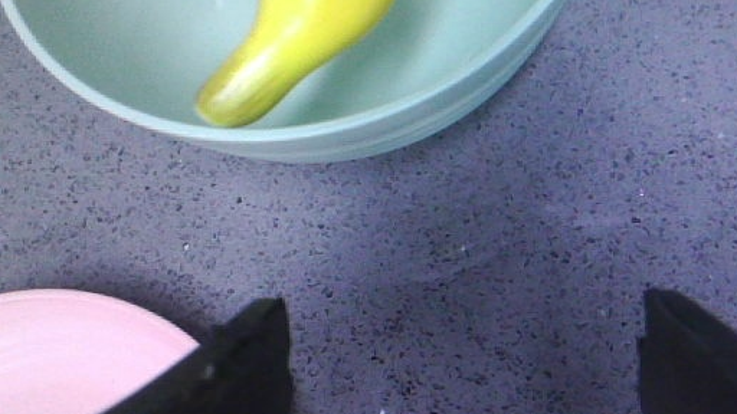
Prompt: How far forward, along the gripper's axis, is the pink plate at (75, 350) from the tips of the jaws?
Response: 122 millimeters forward.

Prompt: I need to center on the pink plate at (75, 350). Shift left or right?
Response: Going by the photo, left.

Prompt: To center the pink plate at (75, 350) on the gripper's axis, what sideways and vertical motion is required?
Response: It's 134 millimeters left and 75 millimeters down.

